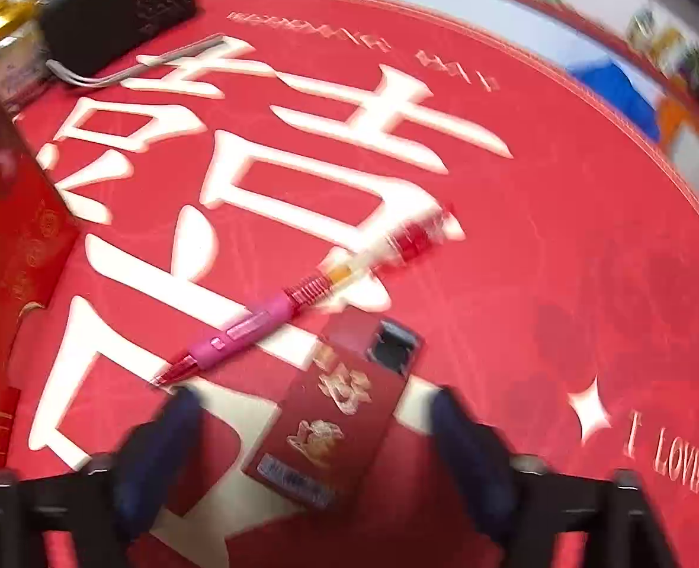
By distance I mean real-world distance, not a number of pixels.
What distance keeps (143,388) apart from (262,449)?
0.174 ft

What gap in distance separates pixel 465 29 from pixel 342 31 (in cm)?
13.6

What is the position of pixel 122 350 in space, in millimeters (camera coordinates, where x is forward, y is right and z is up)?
(121, -88, -26)

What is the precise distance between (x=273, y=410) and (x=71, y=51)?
303 mm

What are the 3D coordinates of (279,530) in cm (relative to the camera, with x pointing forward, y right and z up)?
(9.8, -2.1, -8.1)

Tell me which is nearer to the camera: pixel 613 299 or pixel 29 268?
pixel 29 268

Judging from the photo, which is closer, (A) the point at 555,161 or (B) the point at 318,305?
(B) the point at 318,305

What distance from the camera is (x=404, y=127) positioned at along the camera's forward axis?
0.195 meters

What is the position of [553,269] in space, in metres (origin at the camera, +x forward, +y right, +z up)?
(0.158, 0.100, 0.008)

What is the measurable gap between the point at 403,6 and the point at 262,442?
41.8 cm

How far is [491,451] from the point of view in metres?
0.079

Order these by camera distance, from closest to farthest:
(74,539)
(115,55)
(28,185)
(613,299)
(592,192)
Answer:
1. (74,539)
2. (28,185)
3. (613,299)
4. (592,192)
5. (115,55)

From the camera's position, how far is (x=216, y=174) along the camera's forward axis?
0.167m

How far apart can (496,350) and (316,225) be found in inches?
3.60

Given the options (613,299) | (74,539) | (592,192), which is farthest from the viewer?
(592,192)

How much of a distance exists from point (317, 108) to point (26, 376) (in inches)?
8.23

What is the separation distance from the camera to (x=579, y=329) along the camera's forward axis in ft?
0.472

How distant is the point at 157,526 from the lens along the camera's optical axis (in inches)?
3.65

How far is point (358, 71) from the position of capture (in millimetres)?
223

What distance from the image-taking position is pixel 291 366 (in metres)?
0.126

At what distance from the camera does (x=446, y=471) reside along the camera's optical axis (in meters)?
0.113

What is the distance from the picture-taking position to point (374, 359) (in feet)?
0.392

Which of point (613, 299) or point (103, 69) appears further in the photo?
point (103, 69)
